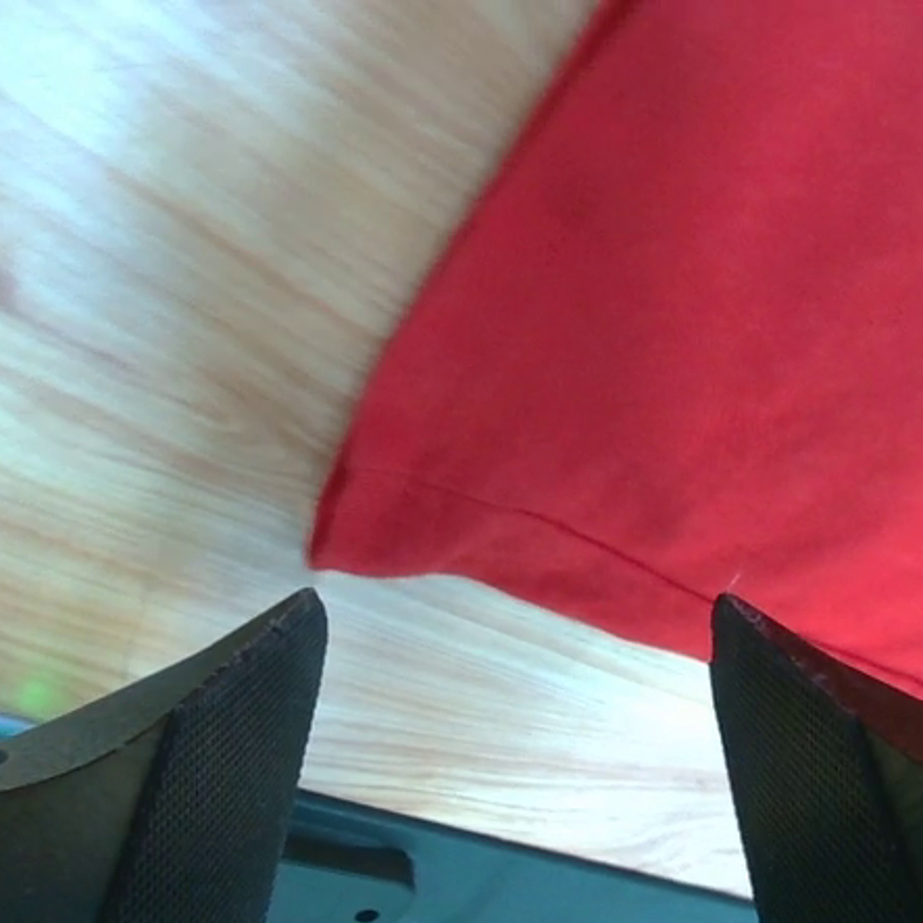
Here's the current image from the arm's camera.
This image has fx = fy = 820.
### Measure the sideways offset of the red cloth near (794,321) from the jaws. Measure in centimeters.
right 5 cm

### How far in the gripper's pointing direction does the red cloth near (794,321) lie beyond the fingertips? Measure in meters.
0.04 m

